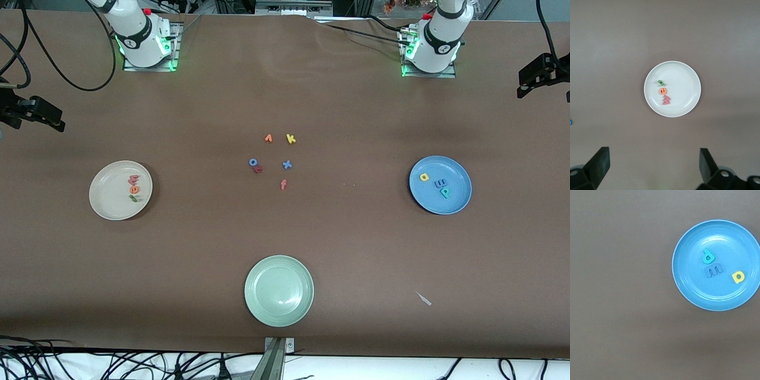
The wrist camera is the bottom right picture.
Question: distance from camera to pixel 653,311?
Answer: 0.65 meters

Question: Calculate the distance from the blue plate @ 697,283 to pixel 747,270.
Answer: 0.12 meters

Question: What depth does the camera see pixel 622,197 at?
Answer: 0.62 meters

